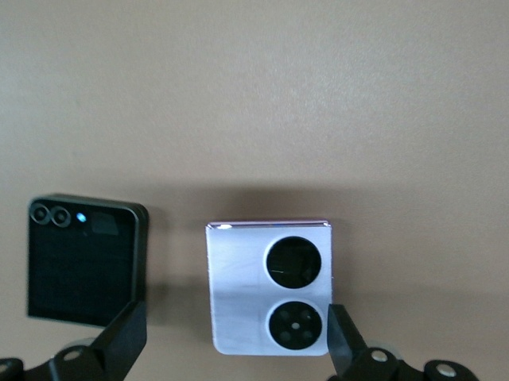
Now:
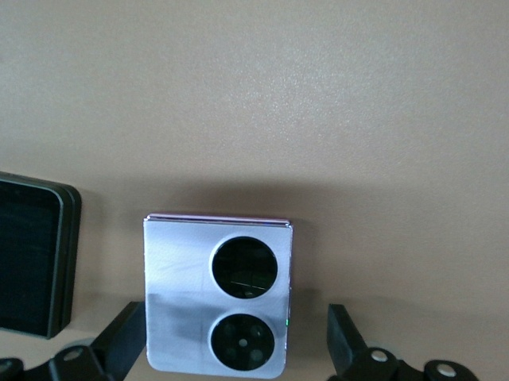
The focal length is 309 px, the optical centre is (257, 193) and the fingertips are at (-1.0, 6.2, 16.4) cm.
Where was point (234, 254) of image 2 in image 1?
[285, 251]
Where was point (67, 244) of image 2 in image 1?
[141, 253]
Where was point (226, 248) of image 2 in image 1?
[277, 247]
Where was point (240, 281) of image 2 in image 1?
[290, 274]
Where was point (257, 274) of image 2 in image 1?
[304, 267]
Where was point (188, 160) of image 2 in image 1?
[238, 176]
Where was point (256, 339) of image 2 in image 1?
[306, 322]
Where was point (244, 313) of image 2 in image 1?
[295, 300]
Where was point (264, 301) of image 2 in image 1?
[311, 289]
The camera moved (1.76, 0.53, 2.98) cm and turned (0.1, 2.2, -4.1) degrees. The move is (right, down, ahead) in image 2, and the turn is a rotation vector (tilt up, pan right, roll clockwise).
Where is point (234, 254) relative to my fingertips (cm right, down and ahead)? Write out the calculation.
In image 1: (285, 251)
Lens distortion: small
Without the rotation = (285, 251) rotated by (-0.1, -2.2, 4.1) degrees = (269, 253)
Parallax in x = 269 - 234 = 35 px
Pixels from centre = 269 - 257 = 12 px
Depth = (focal length · move right - pixels from centre · move ahead) / parallax = (309 · 1.76 - 12 · 2.98) / 35 = (543.84 - 35.76) / 35 = 508.08 / 35 = 14.5 cm
Right of the camera = (x - centre x) · depth / focal length = (234 - 257) · 14.5 / 309 = -1.1 cm
Down from the camera = (y - centre y) · depth / focal length = (254 - 193) · 14.5 / 309 = 2.9 cm
Offset = (right, down, depth) - fingertips = (-1.1, 2.9, 14.5) - (-1.0, 6.2, 16.4) = (-0.1, -3.3, -1.9) cm
Between the fingers? no
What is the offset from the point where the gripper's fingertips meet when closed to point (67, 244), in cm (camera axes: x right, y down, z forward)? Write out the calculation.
In image 1: (141, 253)
Lens distortion: small
Without the rotation = (141, 253) rotated by (-0.1, -2.2, 4.1) degrees = (123, 245)
Parallax in x = 123 - 67 = 56 px
Pixels from centre = 123 - 257 = -134 px
Depth = (focal length · move right - pixels from centre · move ahead) / parallax = (309 · 1.76 - (-134) · 2.98) / 56 = (543.84 - (-399.32)) / 56 = 943.16 / 56 = 16.8 cm
Right of the camera = (x - centre x) · depth / focal length = (67 - 257) · 16.8 / 309 = -10.3 cm
Down from the camera = (y - centre y) · depth / focal length = (244 - 193) · 16.8 / 309 = 2.8 cm
Offset = (right, down, depth) - fingertips = (-10.3, 2.8, 16.8) - (-1.0, 6.2, 16.4) = (-9.3, -3.4, 0.4) cm
Between the fingers? no
